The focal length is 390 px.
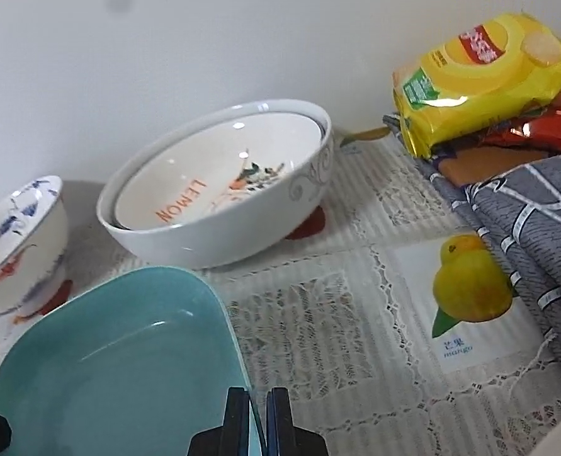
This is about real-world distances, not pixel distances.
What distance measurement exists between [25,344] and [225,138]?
268 millimetres

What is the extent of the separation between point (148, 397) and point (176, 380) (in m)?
0.016

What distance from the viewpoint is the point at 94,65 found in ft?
1.100

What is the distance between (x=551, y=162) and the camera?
218 mm

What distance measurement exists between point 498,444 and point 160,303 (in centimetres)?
17.4

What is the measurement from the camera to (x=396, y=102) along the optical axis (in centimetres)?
34.4

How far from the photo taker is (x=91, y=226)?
42.0cm

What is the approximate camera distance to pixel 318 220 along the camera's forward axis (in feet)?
1.002

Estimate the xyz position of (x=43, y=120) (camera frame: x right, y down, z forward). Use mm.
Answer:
(-252, -129, 354)

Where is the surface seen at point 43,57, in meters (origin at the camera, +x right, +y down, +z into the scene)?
(-0.234, -0.189, 0.317)

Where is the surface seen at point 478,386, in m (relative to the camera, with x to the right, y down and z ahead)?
(0.102, 0.075, 0.165)

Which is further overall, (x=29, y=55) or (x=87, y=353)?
(x=29, y=55)

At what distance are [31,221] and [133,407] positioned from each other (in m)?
0.339

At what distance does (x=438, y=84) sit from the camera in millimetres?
290

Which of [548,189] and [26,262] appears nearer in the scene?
[548,189]

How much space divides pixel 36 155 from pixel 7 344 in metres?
0.212

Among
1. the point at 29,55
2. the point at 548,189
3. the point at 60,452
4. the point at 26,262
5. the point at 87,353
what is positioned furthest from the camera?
the point at 29,55

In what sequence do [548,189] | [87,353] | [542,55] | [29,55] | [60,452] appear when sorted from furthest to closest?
[29,55] → [542,55] → [548,189] → [87,353] → [60,452]

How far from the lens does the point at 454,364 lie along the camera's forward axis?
0.587ft

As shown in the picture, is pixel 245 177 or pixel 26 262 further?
pixel 245 177

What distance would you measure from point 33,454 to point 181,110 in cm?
33.4

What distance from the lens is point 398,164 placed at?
13.42 inches

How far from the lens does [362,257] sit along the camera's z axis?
0.829 ft
